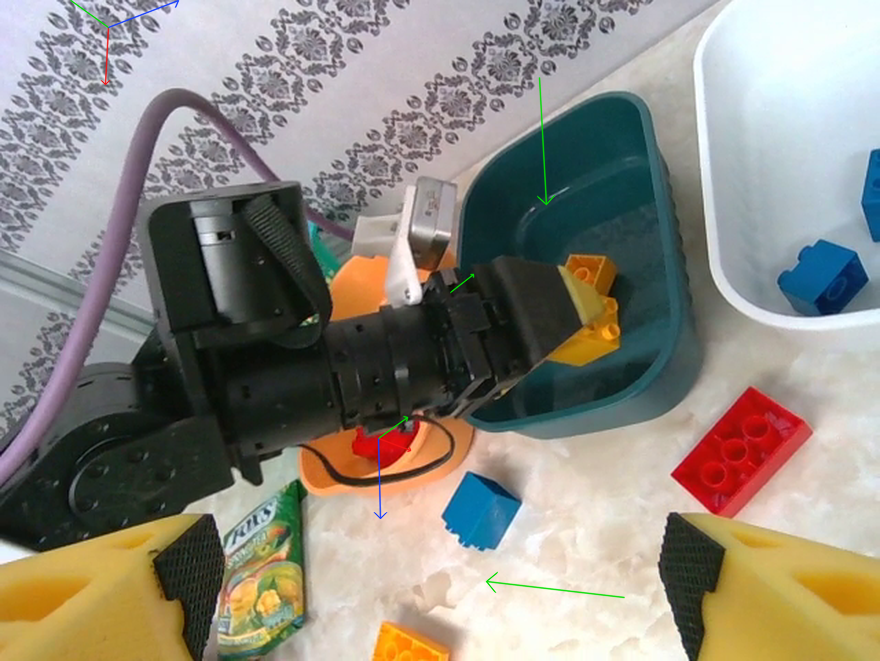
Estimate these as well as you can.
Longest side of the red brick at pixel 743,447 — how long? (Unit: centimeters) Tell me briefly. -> Somewhere around 6.4 cm.
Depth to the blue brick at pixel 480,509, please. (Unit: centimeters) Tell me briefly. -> Roughly 36.3 cm from the viewpoint.
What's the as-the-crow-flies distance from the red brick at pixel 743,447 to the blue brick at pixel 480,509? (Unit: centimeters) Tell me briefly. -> About 16.6 cm, straight-line.
